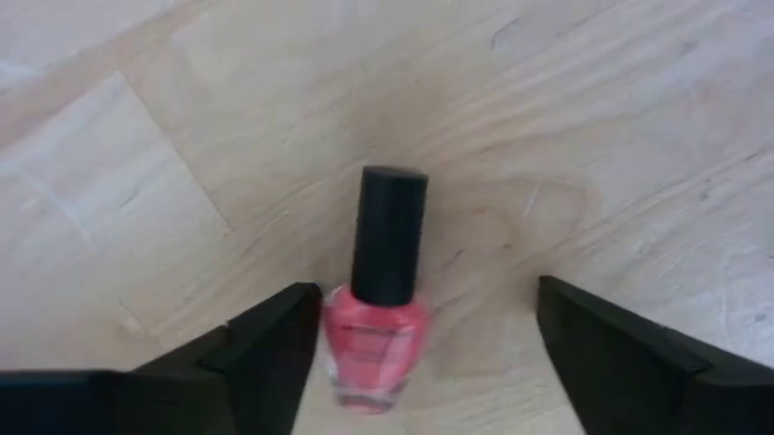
- What translation, in inches, carries the fingertip point onto the pink nail polish bottle? Express it along the camera axes: x right, y down, z forward.
= (-0.5, 0.4, -0.8)
